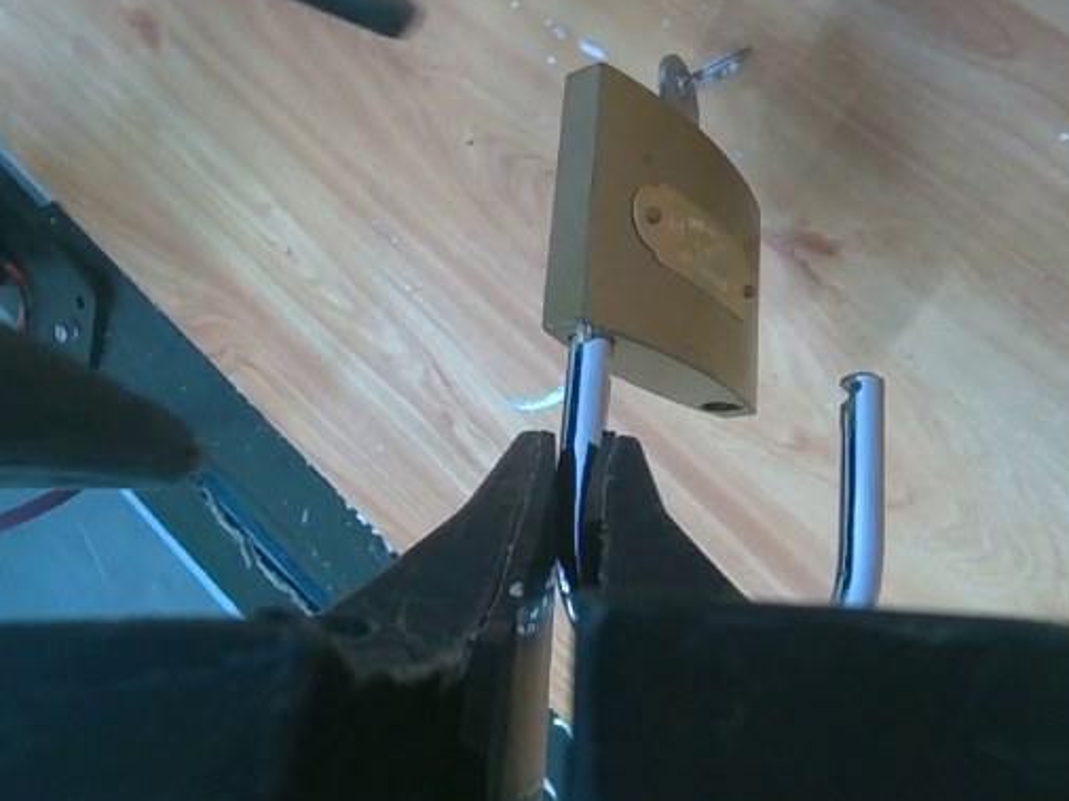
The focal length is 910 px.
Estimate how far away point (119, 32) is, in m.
0.347
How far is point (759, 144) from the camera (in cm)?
22.0
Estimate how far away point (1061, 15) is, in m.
0.177
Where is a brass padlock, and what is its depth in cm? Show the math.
Position in the image: (655, 206)
Endpoints: (649, 390), (657, 94)
Apparent size = √((657 - 649)² + (390 - 94)²) = 296 px
Physical size ≈ 5.6 cm
Depth = focal length · physical size / apparent size = 910 · 5.6 / 296 = 17.2 cm
